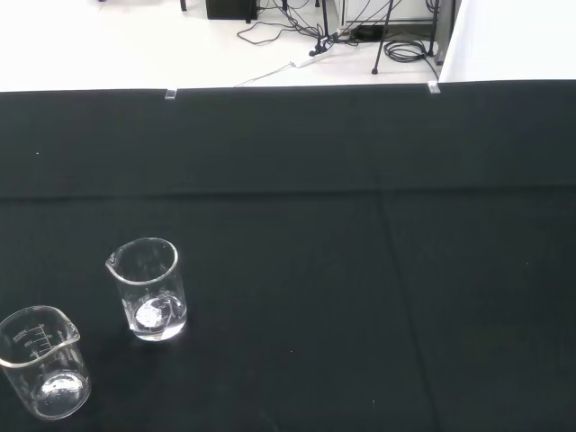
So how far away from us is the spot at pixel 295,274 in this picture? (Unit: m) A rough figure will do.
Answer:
0.68
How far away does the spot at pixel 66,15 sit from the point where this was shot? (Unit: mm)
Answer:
3174
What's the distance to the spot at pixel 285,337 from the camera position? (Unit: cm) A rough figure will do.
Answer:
61
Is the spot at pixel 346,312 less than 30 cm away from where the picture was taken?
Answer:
No.
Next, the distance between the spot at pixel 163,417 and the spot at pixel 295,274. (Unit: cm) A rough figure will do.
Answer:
23
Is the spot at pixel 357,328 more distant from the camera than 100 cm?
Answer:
No.
